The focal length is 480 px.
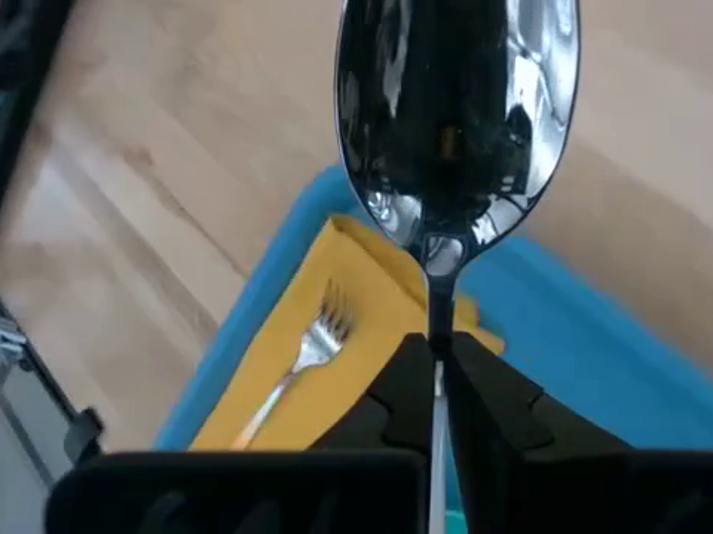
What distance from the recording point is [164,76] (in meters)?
0.366

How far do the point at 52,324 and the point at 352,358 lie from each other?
1.073 ft

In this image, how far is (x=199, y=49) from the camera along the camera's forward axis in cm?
34.6

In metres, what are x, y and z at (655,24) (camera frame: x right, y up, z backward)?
(0.132, 0.108, -0.203)

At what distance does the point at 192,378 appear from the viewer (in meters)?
0.335

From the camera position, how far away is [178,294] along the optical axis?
1.203 ft

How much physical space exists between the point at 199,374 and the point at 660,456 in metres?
0.330

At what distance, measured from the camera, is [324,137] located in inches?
11.64

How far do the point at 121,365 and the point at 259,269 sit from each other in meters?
0.189

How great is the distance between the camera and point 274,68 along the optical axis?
0.314 metres

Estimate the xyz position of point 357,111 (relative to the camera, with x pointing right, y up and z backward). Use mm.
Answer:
(0, 29, -91)

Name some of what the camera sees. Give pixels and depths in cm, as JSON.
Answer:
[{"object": "spoon", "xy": [452, 120], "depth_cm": 8.6}]

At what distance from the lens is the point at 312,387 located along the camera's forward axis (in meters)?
0.294

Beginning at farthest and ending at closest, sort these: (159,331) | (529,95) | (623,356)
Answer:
(159,331)
(623,356)
(529,95)

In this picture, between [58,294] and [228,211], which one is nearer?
[228,211]

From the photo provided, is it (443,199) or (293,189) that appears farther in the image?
(293,189)

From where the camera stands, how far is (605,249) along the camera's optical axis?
0.219m

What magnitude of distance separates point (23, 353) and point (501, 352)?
1.510ft
